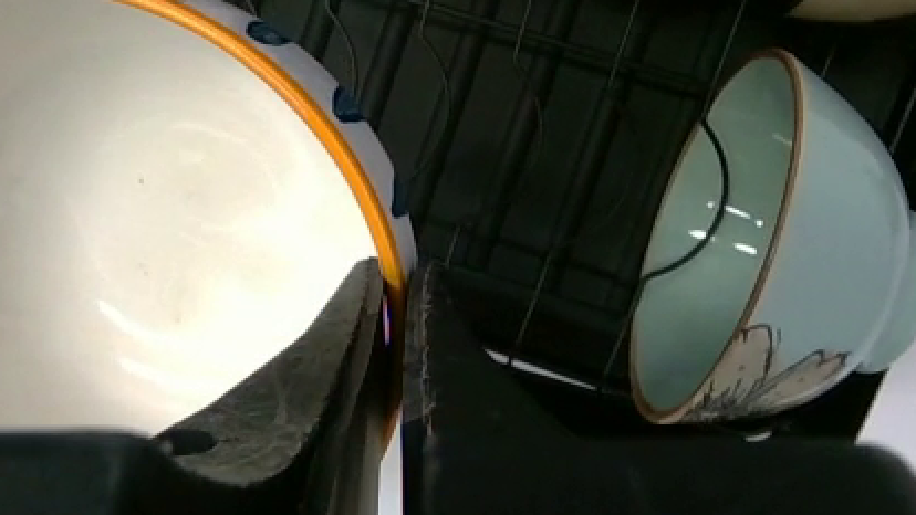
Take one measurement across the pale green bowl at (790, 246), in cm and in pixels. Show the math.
Physical size: about 9.5 cm
Edges: (759, 416), (826, 83)
Size in pixels = sqrt((826 - 759)^2 + (416 - 83)^2) = 340 px
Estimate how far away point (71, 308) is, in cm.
18.3
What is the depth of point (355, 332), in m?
0.11
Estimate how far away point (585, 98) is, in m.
0.34
